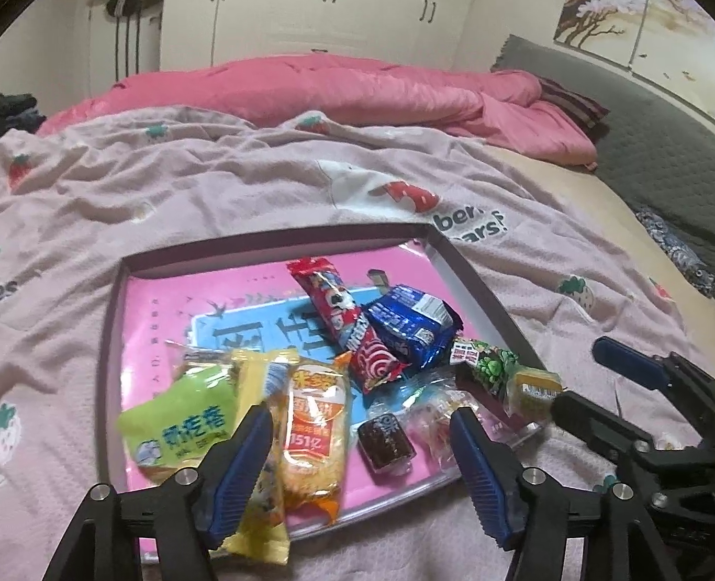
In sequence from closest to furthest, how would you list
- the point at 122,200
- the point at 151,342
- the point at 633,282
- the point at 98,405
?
the point at 98,405, the point at 151,342, the point at 122,200, the point at 633,282

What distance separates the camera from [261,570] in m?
0.115

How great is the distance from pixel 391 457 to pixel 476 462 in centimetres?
8.5

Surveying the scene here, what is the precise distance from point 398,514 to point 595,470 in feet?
0.521

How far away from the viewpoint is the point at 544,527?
4.9cm

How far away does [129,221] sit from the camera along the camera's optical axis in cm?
29.1

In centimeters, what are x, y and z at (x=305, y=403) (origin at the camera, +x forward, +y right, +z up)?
(16.9, -2.9, -6.2)

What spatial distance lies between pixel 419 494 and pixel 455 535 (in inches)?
2.03

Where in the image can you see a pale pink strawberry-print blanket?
(214, 178)

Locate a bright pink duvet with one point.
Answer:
(345,89)

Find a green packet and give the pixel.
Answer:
[182,424]

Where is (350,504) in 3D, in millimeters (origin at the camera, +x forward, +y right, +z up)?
(152, -5, -119)

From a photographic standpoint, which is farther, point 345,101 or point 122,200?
point 345,101

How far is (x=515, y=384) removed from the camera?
179 mm

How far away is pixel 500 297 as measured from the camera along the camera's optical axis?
30.8cm

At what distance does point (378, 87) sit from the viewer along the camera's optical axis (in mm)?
659

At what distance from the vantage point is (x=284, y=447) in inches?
5.81

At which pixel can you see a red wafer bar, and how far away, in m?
[339,309], 0.216 m

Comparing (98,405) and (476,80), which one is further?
(476,80)

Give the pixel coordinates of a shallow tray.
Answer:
(277, 236)

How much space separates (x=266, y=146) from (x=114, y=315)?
358 mm

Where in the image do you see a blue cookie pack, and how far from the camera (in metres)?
(408, 325), 0.221 metres

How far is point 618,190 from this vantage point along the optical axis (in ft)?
3.442
